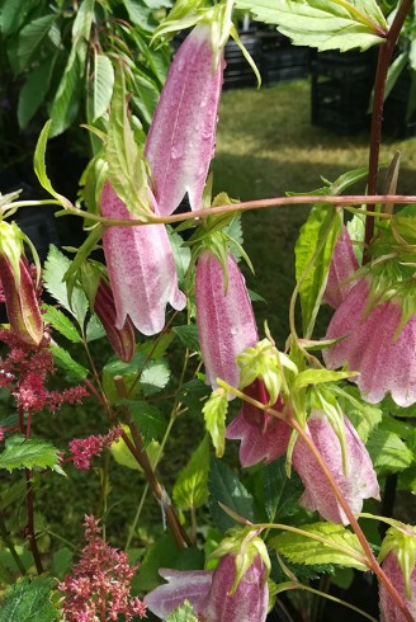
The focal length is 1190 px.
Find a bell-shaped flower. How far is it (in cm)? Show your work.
Pixel: (185, 122)
Endpoints: (168, 213), (203, 23)
Size in the image = sqrt((203 - 168)**2 + (213 - 23)**2) = 193 px
Physical size ~ 6.3 cm
Distance from the camera = focal length * physical size / size in the image = 1190 * 6.3 / 193 = 38.8 cm
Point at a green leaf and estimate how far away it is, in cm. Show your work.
Pixel: (320, 264)
Endpoints: (305, 335), (322, 206)
Size in the image = sqrt((322 - 305)**2 + (335 - 206)**2) = 130 px
Physical size ~ 4.5 cm
Distance from the camera = focal length * physical size / size in the image = 1190 * 4.5 / 130 = 41.2 cm
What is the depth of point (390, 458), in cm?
50.7
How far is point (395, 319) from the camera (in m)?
0.401
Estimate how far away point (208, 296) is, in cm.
40.7
